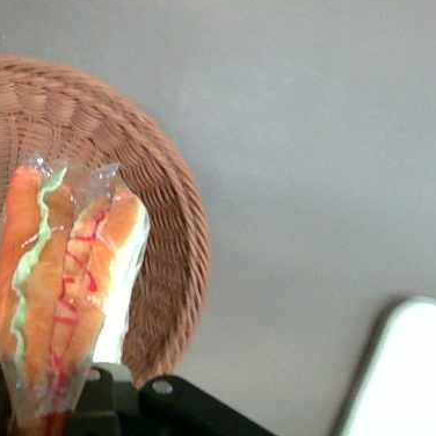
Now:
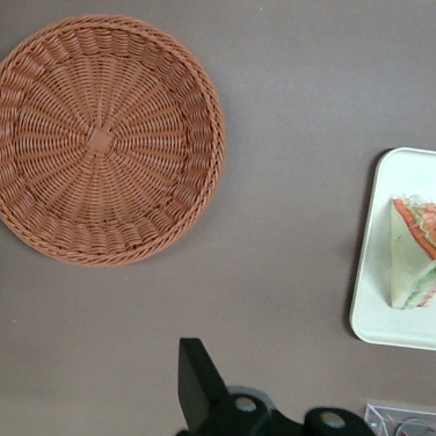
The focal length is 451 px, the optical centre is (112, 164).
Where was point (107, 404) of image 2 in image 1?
out of view
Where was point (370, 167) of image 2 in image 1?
[378, 318]
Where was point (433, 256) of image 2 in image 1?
out of view
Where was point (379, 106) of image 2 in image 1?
[408, 240]
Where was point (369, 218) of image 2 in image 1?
[363, 385]
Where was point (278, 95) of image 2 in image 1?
[284, 211]
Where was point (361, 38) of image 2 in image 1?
[407, 145]
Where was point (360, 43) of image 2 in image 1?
[404, 151]
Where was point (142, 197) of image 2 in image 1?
hidden
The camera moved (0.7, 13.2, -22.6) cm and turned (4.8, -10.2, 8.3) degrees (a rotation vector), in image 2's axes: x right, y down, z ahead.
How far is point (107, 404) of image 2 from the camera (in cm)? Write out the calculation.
Match in image 1: out of view, so can't triangulate
Depth ≈ 59.9 cm
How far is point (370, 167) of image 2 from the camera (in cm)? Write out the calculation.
Match in image 1: (378, 318)
Lens distortion: small
Corrected for the turn = (378, 318) rotated by (-4.8, 10.2, -8.3) degrees = (539, 333)
Shift in x = 539 - 370 = 169 px
Pixels from centre = 539 - 112 = 427 px
Depth = (focal length * move right - pixels from centre * move ahead) / shift = (451 * 0.7 - 427 * (-22.6)) / 169 = (315.7 - (-9650.2)) / 169 = 9965.9 / 169 = 59.0 cm
